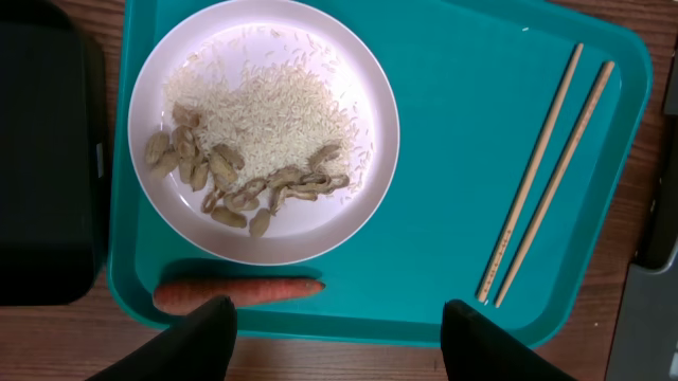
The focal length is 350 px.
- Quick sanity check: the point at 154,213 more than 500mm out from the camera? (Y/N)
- N
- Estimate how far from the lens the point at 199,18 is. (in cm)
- I'd estimate 21.5cm.
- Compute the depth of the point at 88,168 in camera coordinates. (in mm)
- The point at 88,168 sits about 217mm away.
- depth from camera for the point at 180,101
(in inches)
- Roughly 9.3in from the viewpoint.
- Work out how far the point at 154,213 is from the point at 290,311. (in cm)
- That's roughly 13.7cm.
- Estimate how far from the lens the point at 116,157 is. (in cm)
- 23.0cm.
